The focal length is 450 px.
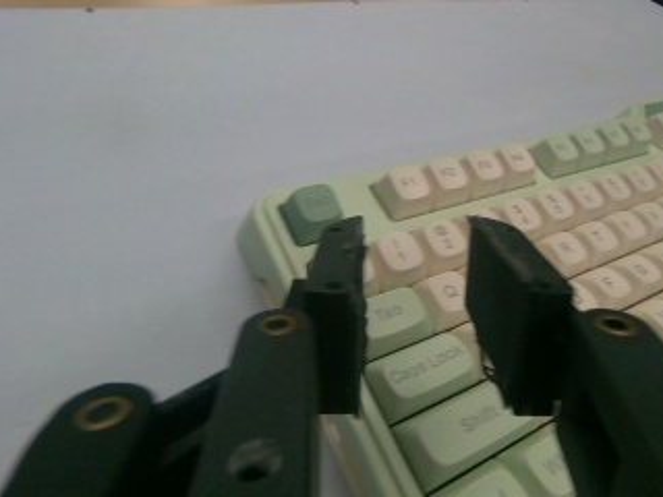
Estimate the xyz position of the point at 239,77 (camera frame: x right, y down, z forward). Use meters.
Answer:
(-0.055, -0.102, 0.275)

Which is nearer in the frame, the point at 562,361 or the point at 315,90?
the point at 562,361

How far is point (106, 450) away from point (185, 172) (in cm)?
17.5

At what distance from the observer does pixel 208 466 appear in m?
0.049

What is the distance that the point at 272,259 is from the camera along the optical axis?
0.152 meters

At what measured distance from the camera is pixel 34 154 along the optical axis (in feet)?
0.690

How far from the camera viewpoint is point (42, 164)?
20.6 cm

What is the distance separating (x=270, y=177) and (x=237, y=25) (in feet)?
0.526

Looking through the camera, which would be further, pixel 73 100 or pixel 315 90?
pixel 315 90

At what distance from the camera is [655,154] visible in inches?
8.71

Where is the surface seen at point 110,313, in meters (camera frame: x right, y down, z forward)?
(-0.076, 0.023, 0.162)

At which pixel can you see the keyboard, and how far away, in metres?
[659, 208], 0.186 metres

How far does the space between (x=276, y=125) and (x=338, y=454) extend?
17.5cm

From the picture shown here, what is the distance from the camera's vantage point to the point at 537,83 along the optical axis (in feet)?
1.058

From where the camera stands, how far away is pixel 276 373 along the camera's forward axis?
0.063 meters

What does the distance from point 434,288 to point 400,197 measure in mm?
38

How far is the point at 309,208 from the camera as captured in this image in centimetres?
15.2

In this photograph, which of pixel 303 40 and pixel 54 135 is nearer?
pixel 54 135
